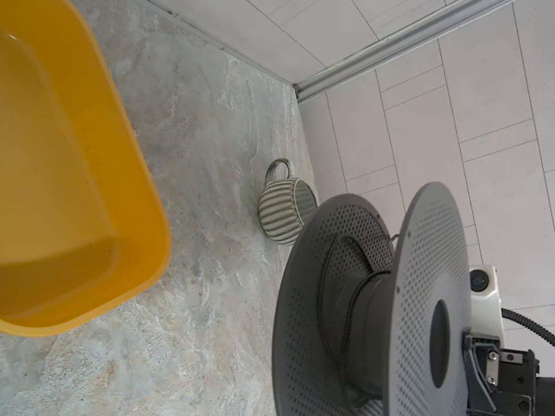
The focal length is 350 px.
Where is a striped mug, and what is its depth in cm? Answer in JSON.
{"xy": [286, 207], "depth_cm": 54.1}
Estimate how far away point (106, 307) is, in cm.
27.3
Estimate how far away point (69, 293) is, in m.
0.307
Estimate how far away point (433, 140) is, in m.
0.745
